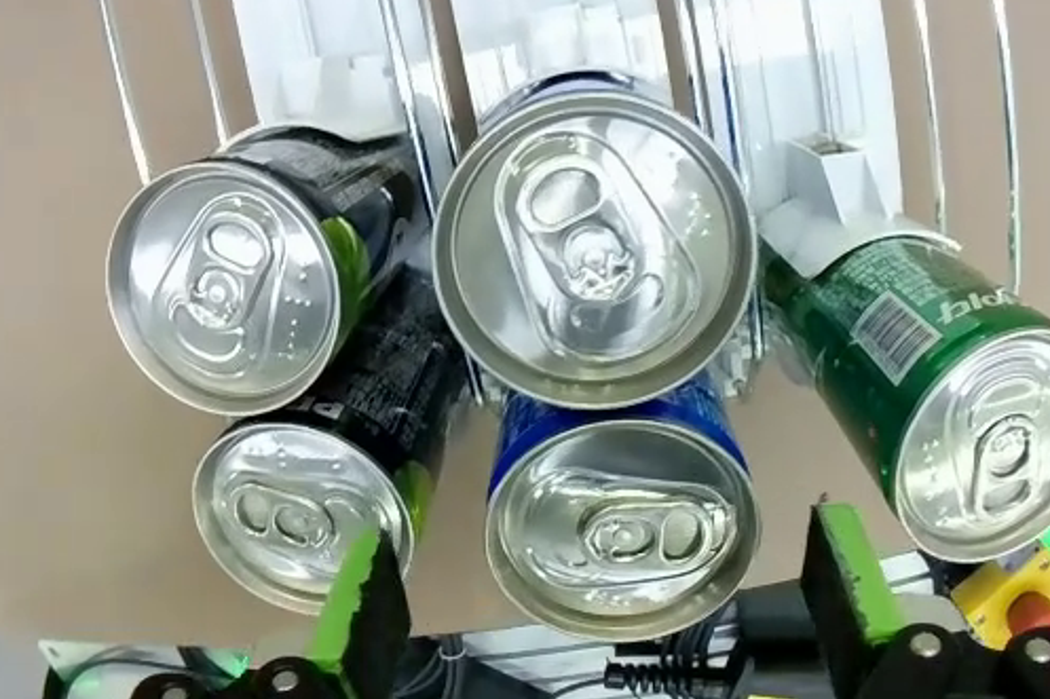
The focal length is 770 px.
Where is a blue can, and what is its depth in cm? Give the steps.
Position in the image: (622, 531)
Opposite edges: (486, 527), (753, 498)
Apparent span = sqrt((753 - 486)^2 + (527 - 498)^2) = 269 px
Physical span ≈ 4.9 cm
Distance from the camera = focal length * physical span / apparent span = 770 * 4.9 / 269 = 14.0 cm
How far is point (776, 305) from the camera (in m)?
0.225
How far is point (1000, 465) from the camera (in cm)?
13.0
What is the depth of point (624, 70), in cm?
23.4
